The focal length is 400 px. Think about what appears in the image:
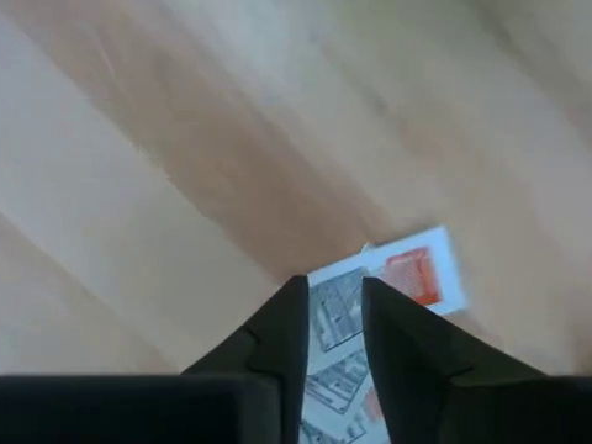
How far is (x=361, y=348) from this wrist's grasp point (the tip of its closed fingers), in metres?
0.051

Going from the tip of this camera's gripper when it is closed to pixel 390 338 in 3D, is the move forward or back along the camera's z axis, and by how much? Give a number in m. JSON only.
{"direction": "back", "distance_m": 0.027}

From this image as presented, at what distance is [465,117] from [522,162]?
29mm

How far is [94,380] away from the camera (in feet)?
0.117

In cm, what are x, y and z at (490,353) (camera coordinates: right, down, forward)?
(3.2, 2.1, 6.5)

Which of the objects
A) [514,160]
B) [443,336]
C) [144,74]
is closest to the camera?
[443,336]

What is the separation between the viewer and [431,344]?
2.70 inches

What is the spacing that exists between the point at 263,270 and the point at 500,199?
92 millimetres

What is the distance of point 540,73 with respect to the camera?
14.5 cm

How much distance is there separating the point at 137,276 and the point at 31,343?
0.041 meters

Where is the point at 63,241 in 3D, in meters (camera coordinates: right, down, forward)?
(-0.076, 0.006, 0.131)

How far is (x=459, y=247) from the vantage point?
0.150 meters

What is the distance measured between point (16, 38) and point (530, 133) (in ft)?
0.575

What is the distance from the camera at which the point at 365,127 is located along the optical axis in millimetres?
139

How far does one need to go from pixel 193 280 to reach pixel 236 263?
0.052 feet

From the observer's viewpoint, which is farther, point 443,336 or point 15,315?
point 15,315

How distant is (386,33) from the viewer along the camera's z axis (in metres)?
0.136

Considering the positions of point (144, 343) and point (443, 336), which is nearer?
point (443, 336)

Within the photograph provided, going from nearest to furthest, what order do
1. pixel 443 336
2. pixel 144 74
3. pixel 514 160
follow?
pixel 443 336 < pixel 144 74 < pixel 514 160

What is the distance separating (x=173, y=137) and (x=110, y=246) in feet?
0.136

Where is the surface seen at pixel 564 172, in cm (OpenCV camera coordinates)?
(10.2, -1.9, 15.2)

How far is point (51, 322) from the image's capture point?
5.26 inches

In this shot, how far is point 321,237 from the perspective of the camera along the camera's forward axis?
0.467 feet

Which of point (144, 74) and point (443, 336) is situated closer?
point (443, 336)

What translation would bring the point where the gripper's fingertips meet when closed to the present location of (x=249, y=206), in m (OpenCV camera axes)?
(-0.027, -0.023, 0.028)

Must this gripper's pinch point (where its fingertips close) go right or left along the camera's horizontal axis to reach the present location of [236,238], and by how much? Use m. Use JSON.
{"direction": "left", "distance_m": 0.032}

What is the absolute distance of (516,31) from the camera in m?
0.142
